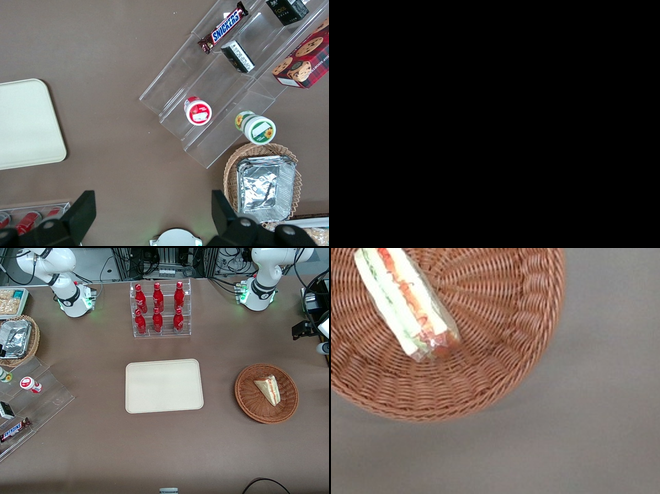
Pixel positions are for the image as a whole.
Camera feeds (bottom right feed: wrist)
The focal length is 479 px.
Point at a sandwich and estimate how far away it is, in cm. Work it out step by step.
Position in the image: (406, 307)
Endpoints: (379, 310), (426, 278)
Apparent size = sqrt((426 - 379)^2 + (310 - 278)^2) = 57 px
Real size: about 5.5 cm
Depth = focal length * real size / apparent size = 479 * 5.5 / 57 = 46.2 cm
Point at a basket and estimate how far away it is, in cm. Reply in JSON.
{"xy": [332, 357], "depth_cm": 54.2}
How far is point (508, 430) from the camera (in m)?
0.60
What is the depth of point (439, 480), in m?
0.63
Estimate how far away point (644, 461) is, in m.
0.62
